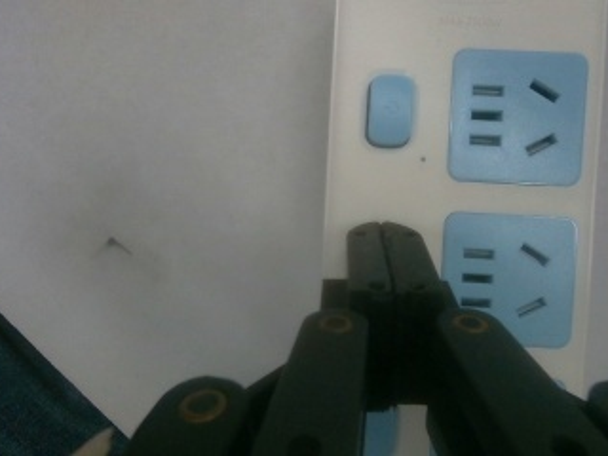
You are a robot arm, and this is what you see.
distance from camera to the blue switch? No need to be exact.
4 inches
